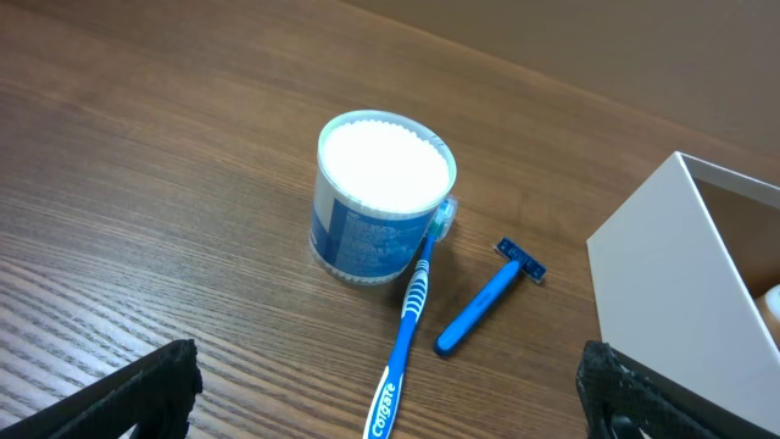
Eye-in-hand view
remaining gripper advance to the razor near (489, 294) in inches? 5.9 inches
With respect to the gripper, is the razor near (489, 294) located on the left or on the right? right
Lateral offset, tool tip to the toothbrush near (408, 335) in inches? 0.4 inches right
Estimate the distance from the fingertips to the jar near (380, 194). In inches, please. 5.1 inches
How far does the hand have to reach forward to get level with the toothbrush near (408, 335) in inches? 4.5 inches
